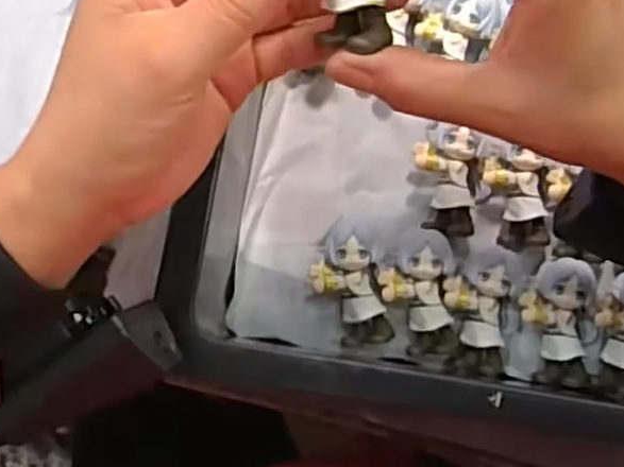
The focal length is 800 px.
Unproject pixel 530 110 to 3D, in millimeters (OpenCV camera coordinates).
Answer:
(71, -39, 256)

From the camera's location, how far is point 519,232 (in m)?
0.40

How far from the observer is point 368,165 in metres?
0.41

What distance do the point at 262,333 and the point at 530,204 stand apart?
0.484 feet

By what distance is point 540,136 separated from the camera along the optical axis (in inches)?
10.34

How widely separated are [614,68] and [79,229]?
177 millimetres

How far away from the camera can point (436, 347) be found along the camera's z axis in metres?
0.39

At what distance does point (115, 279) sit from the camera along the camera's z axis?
41.1 cm

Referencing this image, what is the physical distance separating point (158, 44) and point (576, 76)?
127 millimetres

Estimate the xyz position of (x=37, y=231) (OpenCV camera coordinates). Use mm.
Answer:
(-83, 0, 250)

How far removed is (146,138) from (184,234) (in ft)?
0.28

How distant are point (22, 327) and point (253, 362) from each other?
0.299 ft

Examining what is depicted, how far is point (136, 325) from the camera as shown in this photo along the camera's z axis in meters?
0.28

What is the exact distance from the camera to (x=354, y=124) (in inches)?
16.32

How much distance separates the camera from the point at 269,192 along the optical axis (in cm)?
41.1

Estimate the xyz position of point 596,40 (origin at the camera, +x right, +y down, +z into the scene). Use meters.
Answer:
(0.089, -0.059, 0.248)

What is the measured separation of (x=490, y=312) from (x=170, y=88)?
208mm

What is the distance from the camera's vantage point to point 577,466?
0.39 metres
